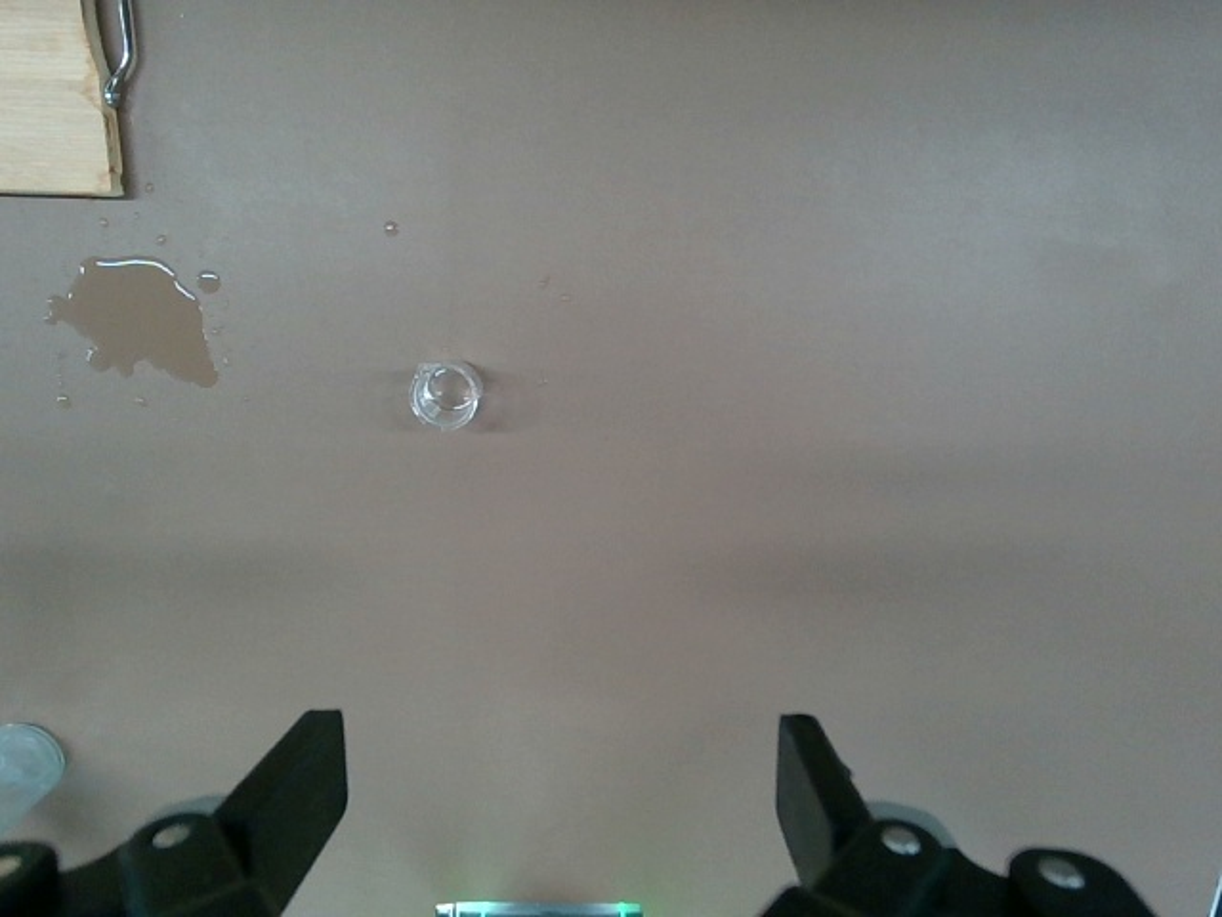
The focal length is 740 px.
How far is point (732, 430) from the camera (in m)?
0.61
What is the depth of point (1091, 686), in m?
0.68
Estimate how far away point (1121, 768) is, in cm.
69.7
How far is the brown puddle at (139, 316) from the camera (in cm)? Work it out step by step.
Real size ≈ 11.6 cm
Edge pixels: (50, 304), (203, 326)
Apparent size = √((203 - 50)² + (326 - 304)²) = 155 px
Depth = focal length × real size / apparent size = 740 × 11.6 / 155 = 55.4 cm
